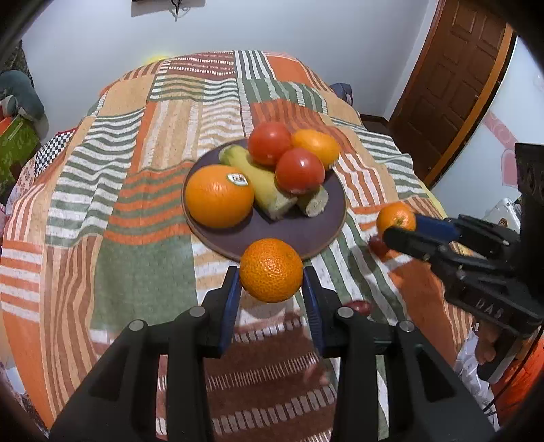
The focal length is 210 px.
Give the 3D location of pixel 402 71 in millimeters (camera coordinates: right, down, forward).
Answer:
(1267, -1447, 1368)

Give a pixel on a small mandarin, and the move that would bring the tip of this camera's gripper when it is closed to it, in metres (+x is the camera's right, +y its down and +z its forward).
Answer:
[271, 270], offset (-0.001, -0.009, -0.028)

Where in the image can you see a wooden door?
(452, 85)

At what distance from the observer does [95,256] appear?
0.147 meters

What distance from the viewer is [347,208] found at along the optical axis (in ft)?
0.819

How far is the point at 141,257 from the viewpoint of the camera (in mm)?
180

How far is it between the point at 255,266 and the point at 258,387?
106mm

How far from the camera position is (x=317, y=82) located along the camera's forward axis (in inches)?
20.60

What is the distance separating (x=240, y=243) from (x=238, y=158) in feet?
0.332

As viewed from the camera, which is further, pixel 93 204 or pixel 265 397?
pixel 93 204

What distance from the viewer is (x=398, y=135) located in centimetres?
174.8

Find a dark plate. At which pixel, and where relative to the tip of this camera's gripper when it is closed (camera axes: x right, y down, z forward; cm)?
(306,235), offset (3.5, -1.8, 8.7)

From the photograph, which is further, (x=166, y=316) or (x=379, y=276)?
(x=379, y=276)

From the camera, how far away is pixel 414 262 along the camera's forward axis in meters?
0.213

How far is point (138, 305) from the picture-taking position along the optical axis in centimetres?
14.8

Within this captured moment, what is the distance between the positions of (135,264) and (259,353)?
145mm

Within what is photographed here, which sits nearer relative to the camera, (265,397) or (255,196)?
(265,397)

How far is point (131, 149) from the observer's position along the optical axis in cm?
26.7

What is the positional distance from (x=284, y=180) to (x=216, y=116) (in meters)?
0.228

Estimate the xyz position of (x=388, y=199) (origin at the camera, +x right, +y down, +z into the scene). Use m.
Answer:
(0.176, -0.030, 0.285)
